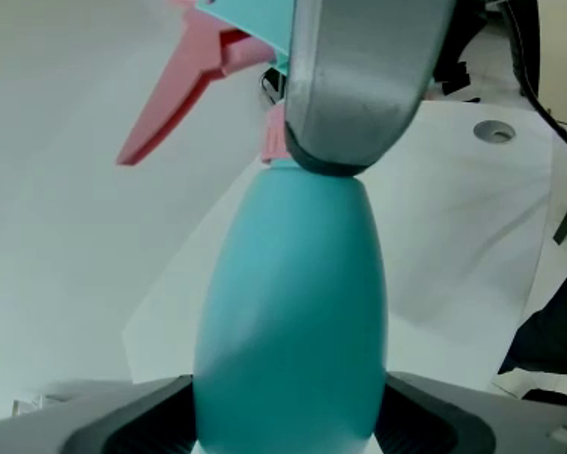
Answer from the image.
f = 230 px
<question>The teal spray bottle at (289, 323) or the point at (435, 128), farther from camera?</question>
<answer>the point at (435, 128)</answer>
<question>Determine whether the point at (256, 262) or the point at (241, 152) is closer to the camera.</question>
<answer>the point at (256, 262)</answer>
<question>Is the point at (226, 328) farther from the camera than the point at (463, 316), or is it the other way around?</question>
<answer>the point at (463, 316)</answer>
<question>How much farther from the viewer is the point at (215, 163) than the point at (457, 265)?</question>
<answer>40.4 inches</answer>
